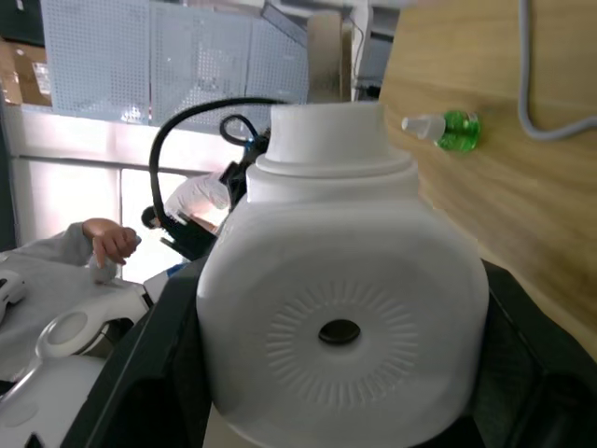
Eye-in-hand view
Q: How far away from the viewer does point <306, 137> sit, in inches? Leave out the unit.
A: 2.6
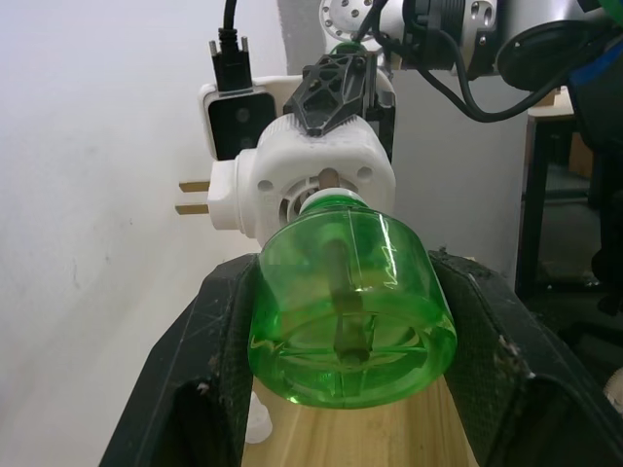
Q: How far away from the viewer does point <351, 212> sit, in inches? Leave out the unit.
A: 3.3
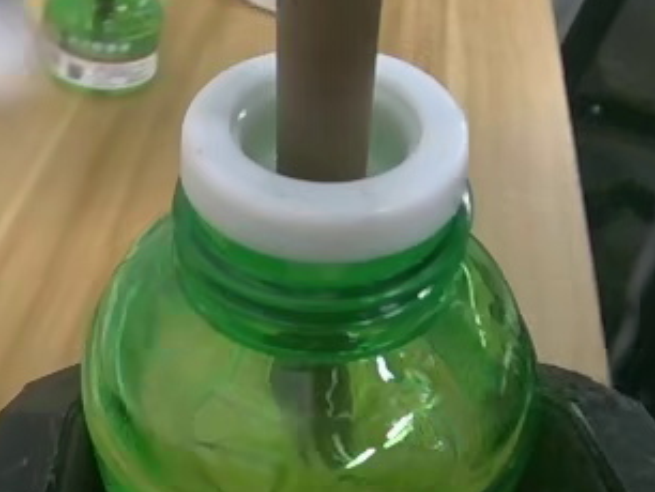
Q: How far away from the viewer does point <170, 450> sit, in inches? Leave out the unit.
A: 2.7
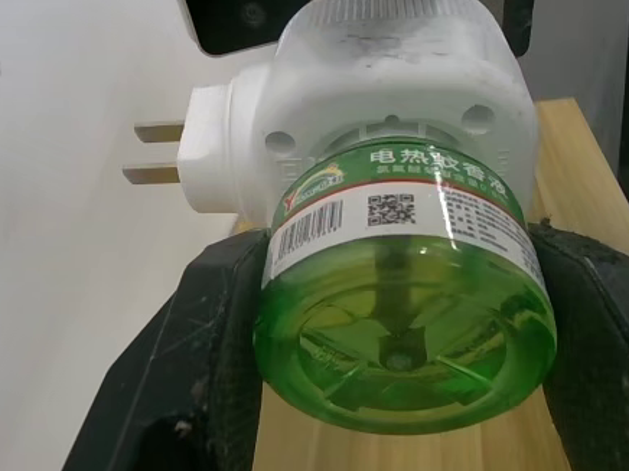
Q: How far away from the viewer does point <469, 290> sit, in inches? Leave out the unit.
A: 3.0
